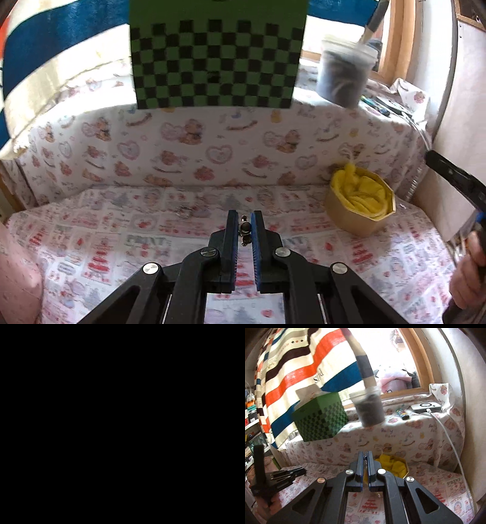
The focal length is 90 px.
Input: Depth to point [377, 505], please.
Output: That's 16.3 centimeters.
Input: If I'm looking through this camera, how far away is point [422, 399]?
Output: The depth is 26.8 centimeters.
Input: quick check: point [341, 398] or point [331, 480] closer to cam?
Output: Point [331, 480] is closest.
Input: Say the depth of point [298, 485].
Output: 26.3 centimeters from the camera.
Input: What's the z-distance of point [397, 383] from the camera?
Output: The camera is 34.7 centimeters from point [397, 383].
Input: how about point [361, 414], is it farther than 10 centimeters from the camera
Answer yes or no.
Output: yes
